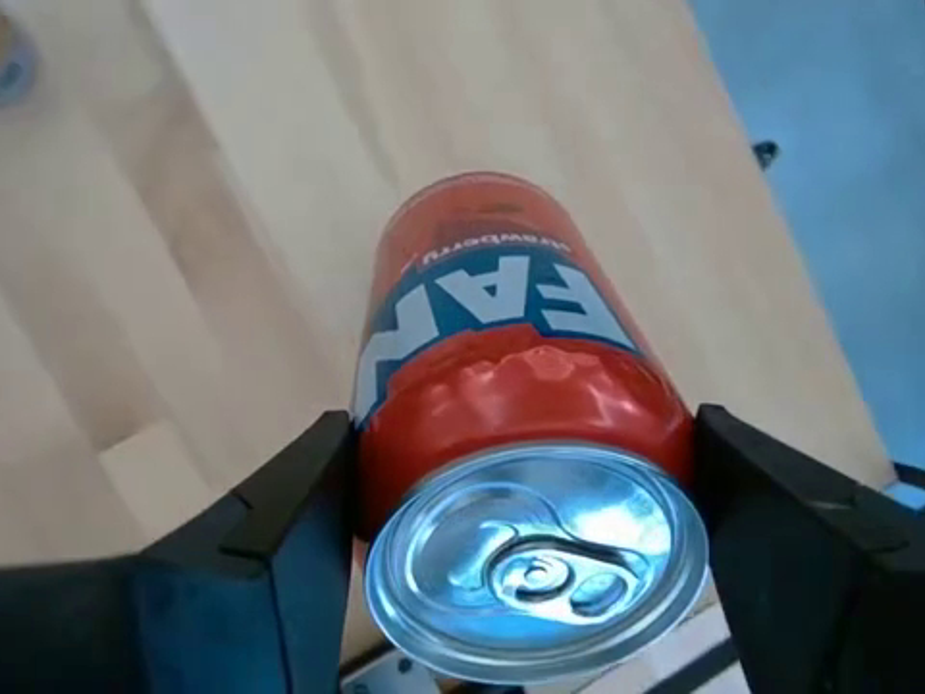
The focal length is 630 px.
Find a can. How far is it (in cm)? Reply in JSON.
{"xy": [536, 567], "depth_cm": 9.2}
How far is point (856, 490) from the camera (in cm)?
7.7
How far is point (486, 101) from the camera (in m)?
0.245
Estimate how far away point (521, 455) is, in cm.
8.4
